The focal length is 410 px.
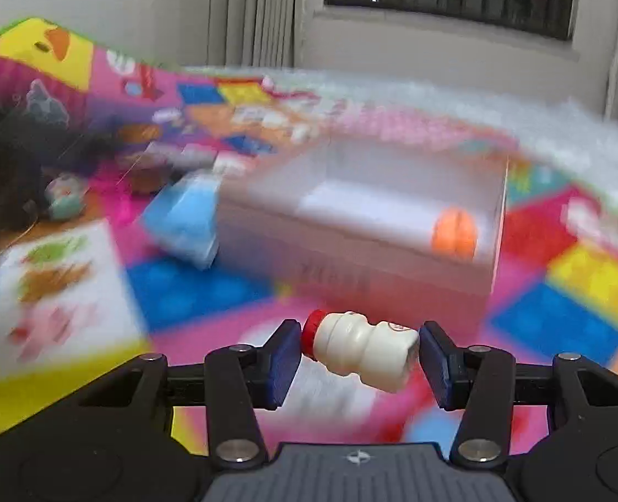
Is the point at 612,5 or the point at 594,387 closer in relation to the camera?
the point at 594,387

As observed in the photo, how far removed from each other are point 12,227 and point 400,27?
2073 millimetres

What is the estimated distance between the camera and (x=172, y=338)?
244 mm

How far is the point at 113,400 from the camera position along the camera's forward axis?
0.08m

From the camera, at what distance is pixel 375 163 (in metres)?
0.42

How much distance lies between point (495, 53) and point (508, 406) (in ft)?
7.46

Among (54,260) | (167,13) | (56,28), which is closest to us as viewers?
(54,260)

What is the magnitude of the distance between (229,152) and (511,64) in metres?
1.95

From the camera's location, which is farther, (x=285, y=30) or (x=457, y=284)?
(x=285, y=30)

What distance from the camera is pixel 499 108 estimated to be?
993mm

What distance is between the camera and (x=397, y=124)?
2.302 feet

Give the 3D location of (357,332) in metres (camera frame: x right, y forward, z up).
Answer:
(0.015, 0.132, -0.027)

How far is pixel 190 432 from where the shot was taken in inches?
7.24

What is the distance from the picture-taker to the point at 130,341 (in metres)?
0.24

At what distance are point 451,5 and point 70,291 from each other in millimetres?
2271

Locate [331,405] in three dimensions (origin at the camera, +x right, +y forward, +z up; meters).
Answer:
(0.010, 0.202, -0.080)

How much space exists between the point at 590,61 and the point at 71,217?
7.977 feet

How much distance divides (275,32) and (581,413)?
2225 millimetres

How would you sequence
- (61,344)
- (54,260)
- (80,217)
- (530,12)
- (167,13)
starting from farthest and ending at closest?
(530,12)
(167,13)
(80,217)
(54,260)
(61,344)

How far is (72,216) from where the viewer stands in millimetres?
374

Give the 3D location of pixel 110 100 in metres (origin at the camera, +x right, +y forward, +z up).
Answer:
(-0.360, 0.635, 0.259)

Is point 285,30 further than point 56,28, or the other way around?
point 285,30

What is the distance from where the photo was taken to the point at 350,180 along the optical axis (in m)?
0.44
